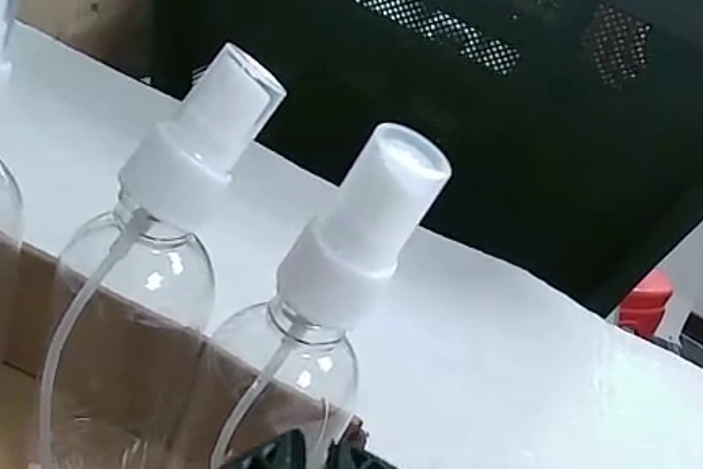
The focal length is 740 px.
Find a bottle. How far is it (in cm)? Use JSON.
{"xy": [135, 273], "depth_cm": 20.1}
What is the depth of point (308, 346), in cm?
18.6
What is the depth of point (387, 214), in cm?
15.8
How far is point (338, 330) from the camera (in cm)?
18.4
